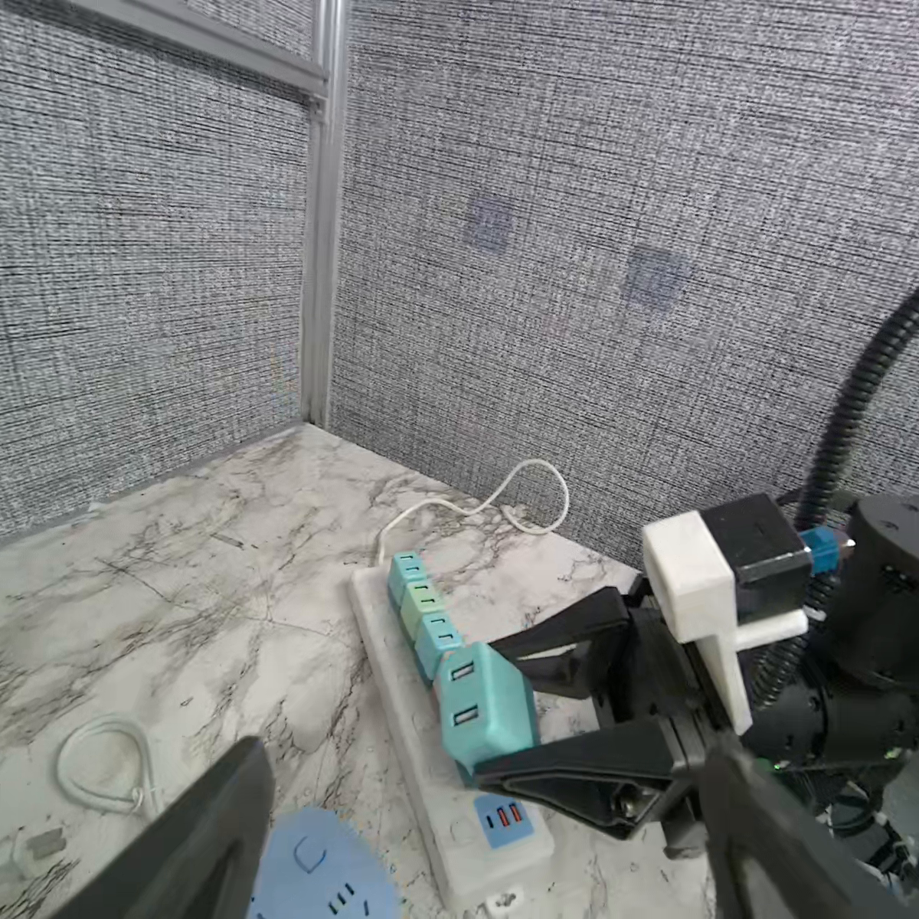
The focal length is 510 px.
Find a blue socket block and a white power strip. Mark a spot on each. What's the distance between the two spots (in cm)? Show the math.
Blue socket block: pixel (487, 706), depth ≈ 20.2 cm
White power strip: pixel (477, 869), depth ≈ 33.0 cm
Difference across the image ≈ 15.4 cm
Depth difference = 33.0 − 20.2 = 12.8 cm
Straight-line distance = √(difference across the image² + depth difference²) = √(15.4² + 12.8²) = 20.0 cm
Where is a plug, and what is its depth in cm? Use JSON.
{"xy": [406, 569], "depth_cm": 49.1}
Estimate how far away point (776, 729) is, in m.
0.22
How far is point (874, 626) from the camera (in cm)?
20.9
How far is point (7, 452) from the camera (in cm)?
51.8
